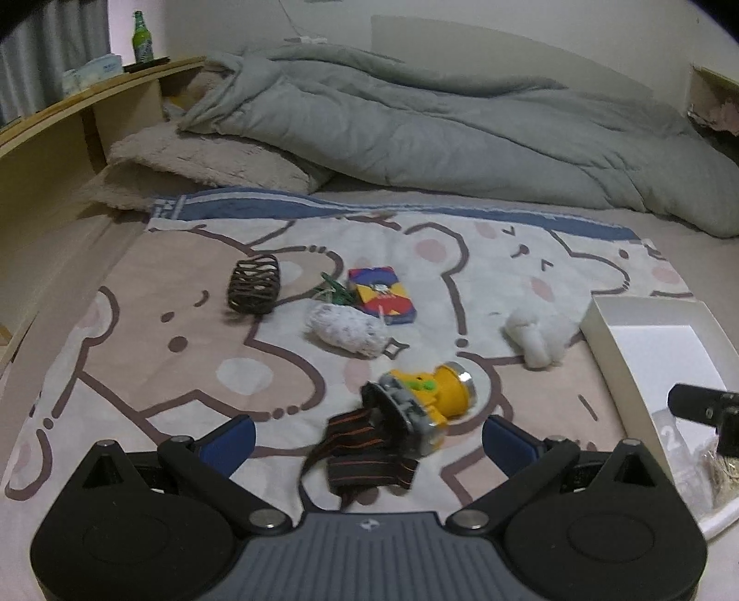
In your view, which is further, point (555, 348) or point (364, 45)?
point (364, 45)

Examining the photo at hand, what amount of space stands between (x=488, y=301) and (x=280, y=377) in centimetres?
26.8

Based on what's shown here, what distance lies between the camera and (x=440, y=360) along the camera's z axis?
359 millimetres

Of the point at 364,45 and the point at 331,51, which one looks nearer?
the point at 331,51

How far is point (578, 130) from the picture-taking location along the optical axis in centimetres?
62.4

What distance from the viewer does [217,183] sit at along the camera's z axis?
0.514 m

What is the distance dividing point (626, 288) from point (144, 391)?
687mm

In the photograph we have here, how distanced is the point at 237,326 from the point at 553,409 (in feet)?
1.183

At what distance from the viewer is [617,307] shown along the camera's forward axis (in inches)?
14.54

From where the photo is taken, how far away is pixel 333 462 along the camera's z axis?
262 mm

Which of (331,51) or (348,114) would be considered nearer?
(348,114)

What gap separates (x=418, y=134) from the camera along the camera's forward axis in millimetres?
612

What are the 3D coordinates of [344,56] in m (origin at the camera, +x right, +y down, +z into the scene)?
(-0.062, -0.704, 0.651)

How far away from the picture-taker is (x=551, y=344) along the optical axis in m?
0.333

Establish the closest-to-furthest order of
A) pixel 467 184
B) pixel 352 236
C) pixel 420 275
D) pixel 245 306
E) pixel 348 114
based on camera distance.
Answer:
pixel 245 306 < pixel 420 275 < pixel 352 236 < pixel 348 114 < pixel 467 184

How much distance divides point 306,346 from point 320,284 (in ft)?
0.344

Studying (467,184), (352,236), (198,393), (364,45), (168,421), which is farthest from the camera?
(364,45)

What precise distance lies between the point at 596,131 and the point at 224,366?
3.205 feet

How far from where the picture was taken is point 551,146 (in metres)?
0.613

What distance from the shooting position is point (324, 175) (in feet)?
2.140

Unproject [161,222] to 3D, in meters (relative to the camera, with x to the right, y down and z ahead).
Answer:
(-0.357, -0.197, 0.493)

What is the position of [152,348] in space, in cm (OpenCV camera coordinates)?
(-24.6, 1.3, 33.7)

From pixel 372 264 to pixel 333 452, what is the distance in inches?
11.02
